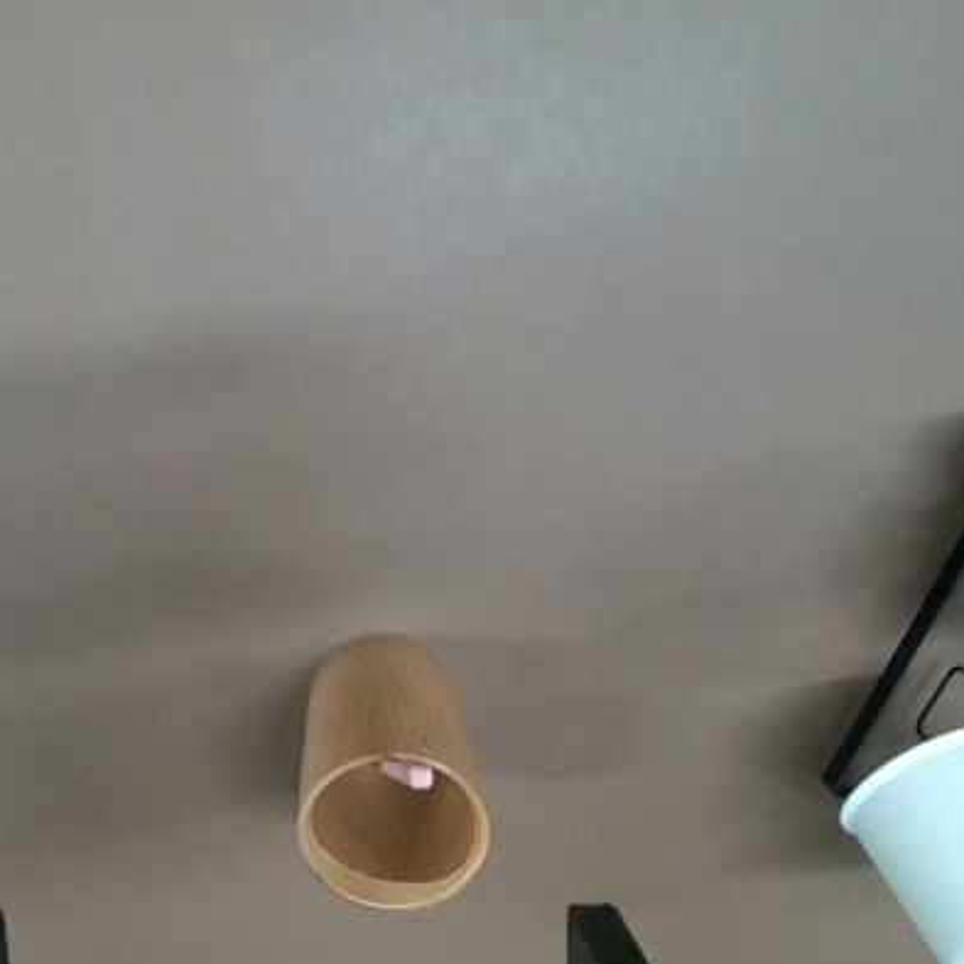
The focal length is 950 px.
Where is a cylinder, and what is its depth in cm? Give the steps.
Pixel: (388, 845)
Opposite edges: (393, 636), (393, 908)
Apparent span = 908 - 636 = 272 px
Physical span ≈ 13.8 cm
Depth = focal length * physical span / apparent span = 950 * 13.8 / 272 = 48.2 cm
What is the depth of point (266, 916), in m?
0.57
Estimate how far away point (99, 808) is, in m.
0.55
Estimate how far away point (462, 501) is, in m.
0.49
